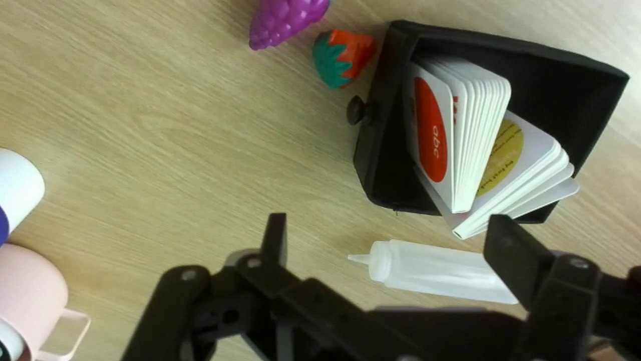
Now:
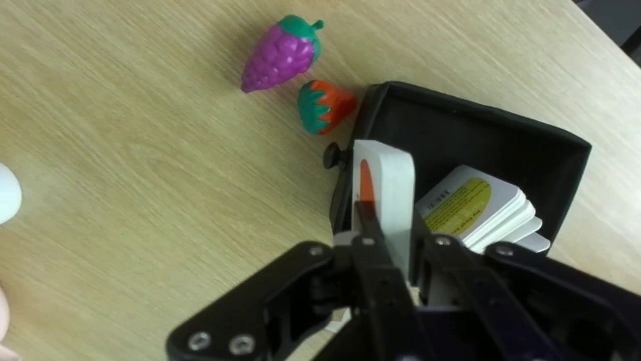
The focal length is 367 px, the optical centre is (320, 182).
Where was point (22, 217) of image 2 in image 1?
[49, 198]
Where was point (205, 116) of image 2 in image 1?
[213, 77]
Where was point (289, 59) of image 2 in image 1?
[303, 13]
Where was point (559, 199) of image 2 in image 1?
[588, 132]
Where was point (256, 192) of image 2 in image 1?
[277, 148]
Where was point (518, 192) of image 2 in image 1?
[554, 144]
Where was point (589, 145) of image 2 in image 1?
[626, 76]
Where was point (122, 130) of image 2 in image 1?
[128, 102]
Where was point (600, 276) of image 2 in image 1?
[612, 185]
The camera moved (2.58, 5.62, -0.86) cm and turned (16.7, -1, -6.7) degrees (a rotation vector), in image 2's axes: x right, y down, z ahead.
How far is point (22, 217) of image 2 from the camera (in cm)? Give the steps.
Same point in image 1: (49, 198)
Lens distortion: small
With the camera's turn undone = (49, 198) rotated by (-16.7, 1, 6.7) degrees = (41, 275)
Parallax in y = 275 − 217 = 58 px
Pixels from centre = 275 − 182 = 93 px
Depth = (focal length × move down − pixels from centre × move ahead) ÷ parallax = (367 × 5.62 − 93 × (-0.86)) ÷ 58 = (2062.54 − (-79.98)) ÷ 58 = 2142.52 ÷ 58 = 36.9 cm
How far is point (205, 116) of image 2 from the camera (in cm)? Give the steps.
Same point in image 1: (213, 77)
Lens distortion: small
With the camera's turn undone = (213, 77) rotated by (-16.7, 1, 6.7) degrees = (231, 176)
Parallax in y = 176 − 116 = 60 px
Pixels from centre = 176 − 182 = -6 px
Depth = (focal length × move down − pixels from centre × move ahead) ÷ parallax = (367 × 5.62 − (-6) × (-0.86)) ÷ 60 = (2062.54 − 5.16) ÷ 60 = 2057.38 ÷ 60 = 34.3 cm
